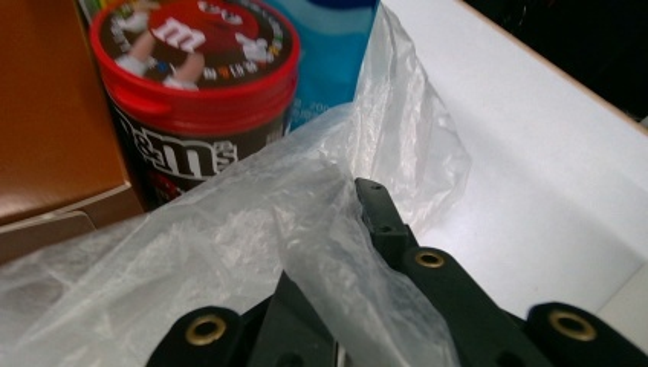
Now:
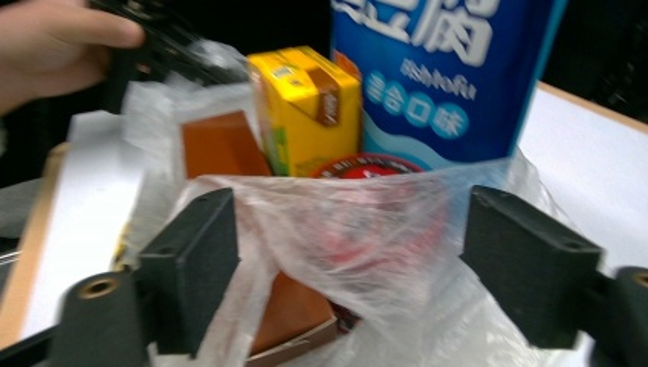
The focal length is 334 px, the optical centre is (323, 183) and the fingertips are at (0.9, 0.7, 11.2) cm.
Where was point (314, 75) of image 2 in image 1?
out of view
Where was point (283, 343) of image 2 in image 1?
[40, 215]
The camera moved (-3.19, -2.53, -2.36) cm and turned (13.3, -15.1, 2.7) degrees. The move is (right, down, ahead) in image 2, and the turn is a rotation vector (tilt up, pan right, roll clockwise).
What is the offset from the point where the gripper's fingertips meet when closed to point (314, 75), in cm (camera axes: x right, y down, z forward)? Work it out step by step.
Match in image 1: out of view, so can't triangulate
Depth by eye ≈ 16.7 cm
Right of the camera = (x − centre x) × depth ÷ focal length = (314 − 323) × 16.7 ÷ 334 = -0.4 cm
Down from the camera = (y − centre y) × depth ÷ focal length = (75 − 183) × 16.7 ÷ 334 = -5.4 cm
From the fingertips = (right, down, depth) − fingertips = (-0.4, -5.4, 16.7) − (0.9, 0.7, 11.2) = (-1.3, -6.1, 5.5) cm
If I closed now, would that point be between the fingertips? no
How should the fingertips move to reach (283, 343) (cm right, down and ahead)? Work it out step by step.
Match in image 1: (40, 215)
Lens distortion: small
Without the rotation = (40, 215) rotated by (-13.3, 15.1, -2.7) degrees = (160, 295)
Shift in x = 160 − 283 = -123 px
Pixels from centre = 160 − 323 = -163 px
Depth = (focal length × move right − pixels from centre × move ahead) ÷ shift = (334 × (-3.19) − (-163) × (-2.36)) ÷ (-123) = (-1065.46 − 384.68) ÷ (-123) = -1450.14 ÷ (-123) = 11.8 cm
Right of the camera = (x − centre x) × depth ÷ focal length = (283 − 323) × 11.8 ÷ 334 = -1.4 cm
Down from the camera = (y − centre y) × depth ÷ focal length = (343 − 183) × 11.8 ÷ 334 = 5.7 cm
From the fingertips = (right, down, depth) − fingertips = (-1.4, 5.7, 11.8) − (0.9, 0.7, 11.2) = (-2.3, 5.0, 0.6) cm
If I closed now, would that point be between the fingertips? no
